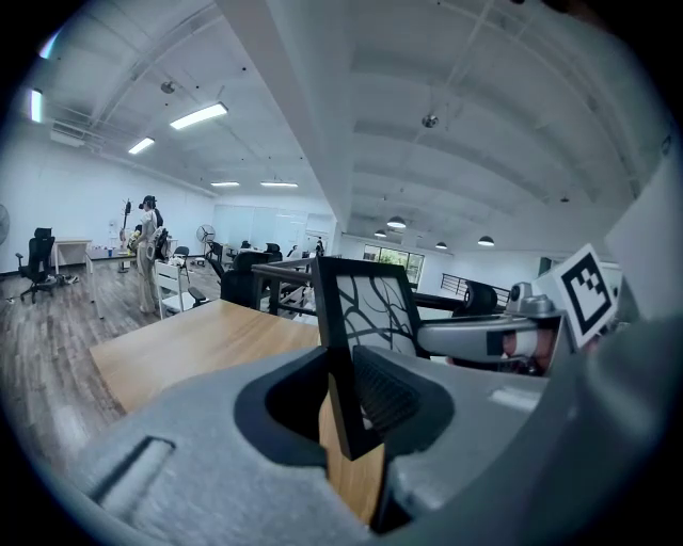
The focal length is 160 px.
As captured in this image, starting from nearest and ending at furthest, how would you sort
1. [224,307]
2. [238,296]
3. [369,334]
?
[369,334]
[224,307]
[238,296]

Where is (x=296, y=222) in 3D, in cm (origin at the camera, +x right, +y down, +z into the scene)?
(-163.6, -169.8, 552.8)

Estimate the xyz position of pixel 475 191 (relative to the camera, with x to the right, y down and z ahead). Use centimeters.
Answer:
(397.8, -233.3, 369.5)

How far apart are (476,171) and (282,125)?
4644mm

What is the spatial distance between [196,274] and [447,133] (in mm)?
6851

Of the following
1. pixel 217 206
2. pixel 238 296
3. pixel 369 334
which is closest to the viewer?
pixel 369 334

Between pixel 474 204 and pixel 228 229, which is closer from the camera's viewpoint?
pixel 474 204

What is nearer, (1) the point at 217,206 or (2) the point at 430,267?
(1) the point at 217,206

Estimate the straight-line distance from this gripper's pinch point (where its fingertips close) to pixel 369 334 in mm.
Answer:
20

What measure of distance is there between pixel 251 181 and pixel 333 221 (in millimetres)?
3461

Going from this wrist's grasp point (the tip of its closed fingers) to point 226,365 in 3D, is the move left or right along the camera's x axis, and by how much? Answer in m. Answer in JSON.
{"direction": "left", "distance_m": 0.407}

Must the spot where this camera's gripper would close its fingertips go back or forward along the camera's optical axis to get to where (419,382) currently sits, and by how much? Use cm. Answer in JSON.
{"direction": "back", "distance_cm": 5.5}

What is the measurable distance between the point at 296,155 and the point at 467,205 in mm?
5767

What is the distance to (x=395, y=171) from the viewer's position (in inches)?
156.00

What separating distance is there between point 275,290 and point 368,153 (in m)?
4.030

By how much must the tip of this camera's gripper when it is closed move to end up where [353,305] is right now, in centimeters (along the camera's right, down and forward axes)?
(0.2, -2.5, 1.6)

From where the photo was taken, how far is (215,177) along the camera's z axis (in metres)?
4.585

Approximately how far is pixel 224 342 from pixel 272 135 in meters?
4.337

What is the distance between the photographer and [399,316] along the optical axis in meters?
0.142

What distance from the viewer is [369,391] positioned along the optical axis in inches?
3.20

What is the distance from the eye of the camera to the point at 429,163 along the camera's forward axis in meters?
3.293

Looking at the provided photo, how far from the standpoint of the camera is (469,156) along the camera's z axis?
2.576m

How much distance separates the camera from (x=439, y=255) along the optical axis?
22.725 ft

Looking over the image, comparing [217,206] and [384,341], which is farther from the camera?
[217,206]

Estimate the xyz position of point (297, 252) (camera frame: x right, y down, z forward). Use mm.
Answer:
(-1591, -621, 5606)

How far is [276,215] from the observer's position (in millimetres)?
5419

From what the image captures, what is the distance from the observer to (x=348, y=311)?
0.122 meters
